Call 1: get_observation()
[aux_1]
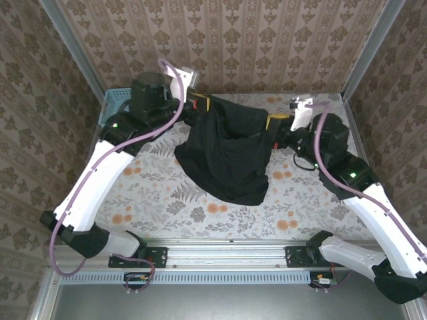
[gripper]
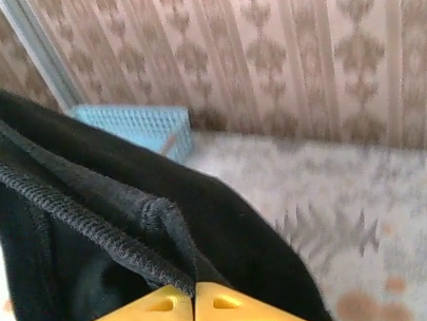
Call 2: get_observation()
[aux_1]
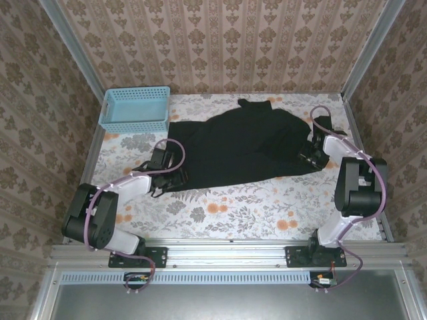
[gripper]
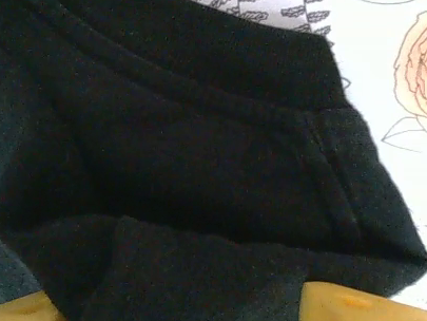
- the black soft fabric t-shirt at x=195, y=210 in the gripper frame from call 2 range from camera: 11.4 cm
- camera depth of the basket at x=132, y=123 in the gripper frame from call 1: 81.8 cm
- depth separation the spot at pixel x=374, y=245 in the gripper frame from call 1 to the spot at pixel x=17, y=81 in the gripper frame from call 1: 29.4 cm
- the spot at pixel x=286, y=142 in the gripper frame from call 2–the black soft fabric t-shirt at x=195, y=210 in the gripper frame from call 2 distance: 3.1 cm
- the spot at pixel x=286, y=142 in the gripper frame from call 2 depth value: 11.2 cm
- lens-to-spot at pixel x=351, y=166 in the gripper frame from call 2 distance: 11.3 cm
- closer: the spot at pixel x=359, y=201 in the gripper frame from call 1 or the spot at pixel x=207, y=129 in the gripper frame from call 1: the spot at pixel x=359, y=201 in the gripper frame from call 1
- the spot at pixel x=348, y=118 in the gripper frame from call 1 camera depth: 67.7 cm
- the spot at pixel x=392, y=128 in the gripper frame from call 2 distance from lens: 11.6 cm
